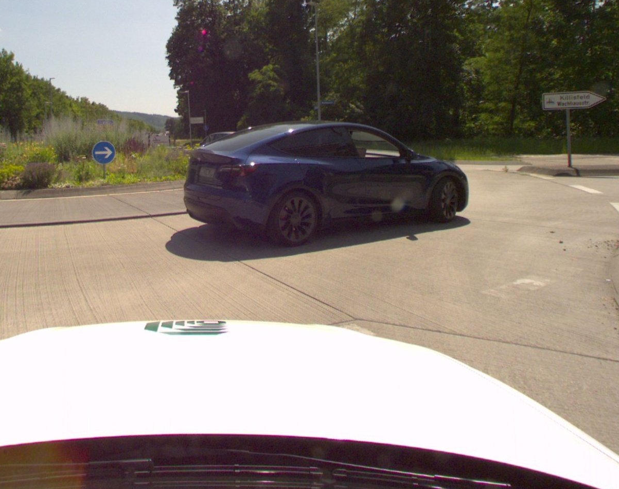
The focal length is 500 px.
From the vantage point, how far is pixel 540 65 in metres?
33.9

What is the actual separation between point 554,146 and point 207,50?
3724 centimetres

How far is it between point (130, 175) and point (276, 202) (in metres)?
7.13

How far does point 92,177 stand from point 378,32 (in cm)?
2908

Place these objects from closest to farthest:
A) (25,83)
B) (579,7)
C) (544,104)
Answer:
(544,104)
(579,7)
(25,83)

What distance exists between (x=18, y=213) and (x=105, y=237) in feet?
9.04

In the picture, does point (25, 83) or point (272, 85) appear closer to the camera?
point (272, 85)

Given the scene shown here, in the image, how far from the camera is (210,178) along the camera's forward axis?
20.5ft

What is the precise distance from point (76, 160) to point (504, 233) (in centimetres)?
1116

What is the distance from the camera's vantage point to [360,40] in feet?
119

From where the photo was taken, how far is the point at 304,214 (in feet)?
22.5

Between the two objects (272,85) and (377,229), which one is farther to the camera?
(272,85)

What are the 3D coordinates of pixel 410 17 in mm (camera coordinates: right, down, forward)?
(7627, -16926, 38662)

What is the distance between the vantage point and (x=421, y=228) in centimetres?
799

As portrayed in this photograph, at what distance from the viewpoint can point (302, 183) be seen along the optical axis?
22.1 feet

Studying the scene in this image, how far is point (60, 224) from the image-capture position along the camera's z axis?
7.52 meters

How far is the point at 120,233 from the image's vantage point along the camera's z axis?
6.96m

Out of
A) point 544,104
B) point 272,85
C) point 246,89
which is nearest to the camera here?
point 544,104

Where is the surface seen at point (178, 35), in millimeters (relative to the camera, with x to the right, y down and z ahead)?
(-15336, -24367, 55433)

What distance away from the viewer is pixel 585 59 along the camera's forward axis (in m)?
30.7

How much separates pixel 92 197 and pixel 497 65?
3607cm

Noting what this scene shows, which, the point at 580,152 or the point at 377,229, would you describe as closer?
the point at 377,229

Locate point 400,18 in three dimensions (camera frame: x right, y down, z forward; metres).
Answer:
(6.30, -15.46, 35.28)
